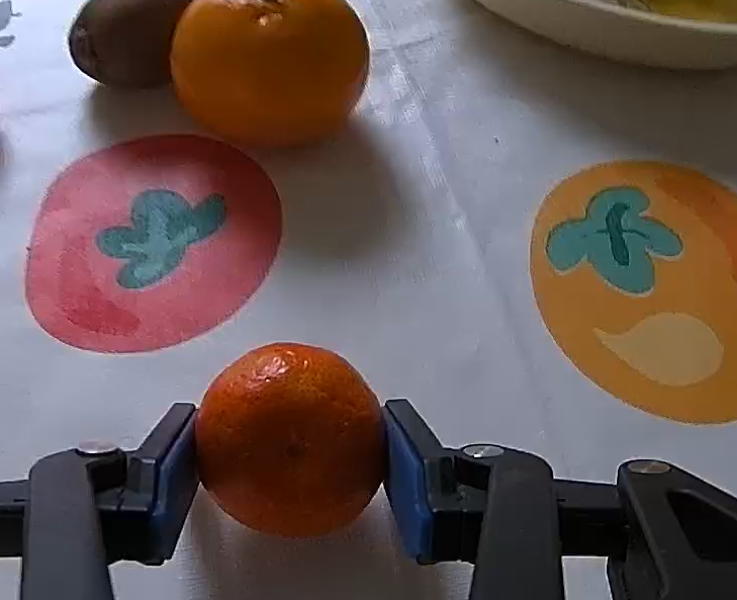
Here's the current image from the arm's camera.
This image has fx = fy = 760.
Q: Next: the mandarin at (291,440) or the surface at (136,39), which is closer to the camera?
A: The mandarin at (291,440)
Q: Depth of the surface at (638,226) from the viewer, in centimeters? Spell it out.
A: Twenty-two centimetres
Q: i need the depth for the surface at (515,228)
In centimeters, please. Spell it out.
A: Twenty-two centimetres
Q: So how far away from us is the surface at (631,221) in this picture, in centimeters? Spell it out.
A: Twenty-two centimetres
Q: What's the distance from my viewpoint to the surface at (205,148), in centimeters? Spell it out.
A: Twenty-four centimetres
